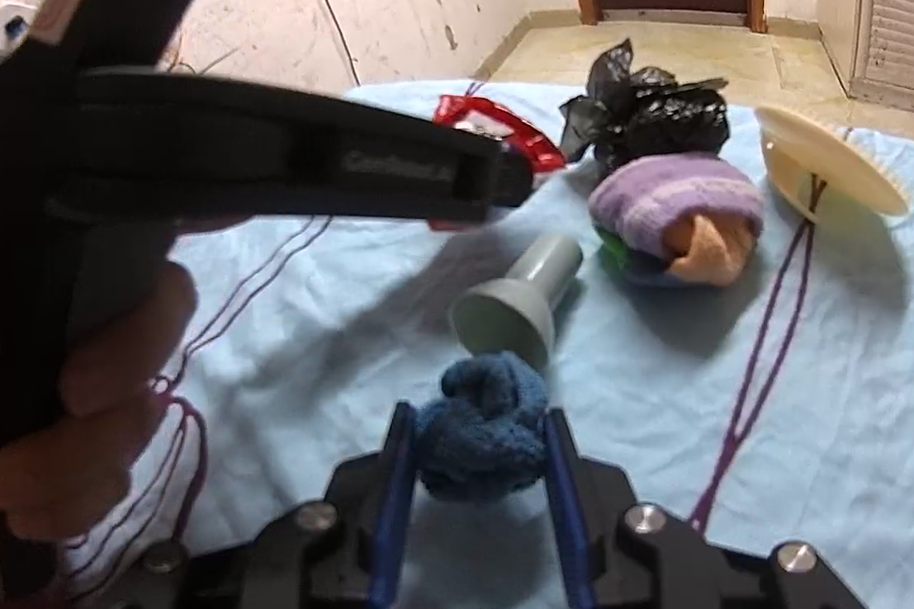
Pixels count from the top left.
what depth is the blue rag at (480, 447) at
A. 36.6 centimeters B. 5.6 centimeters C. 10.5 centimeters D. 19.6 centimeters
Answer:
C.
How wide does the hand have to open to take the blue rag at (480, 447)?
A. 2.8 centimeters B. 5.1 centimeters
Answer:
A.
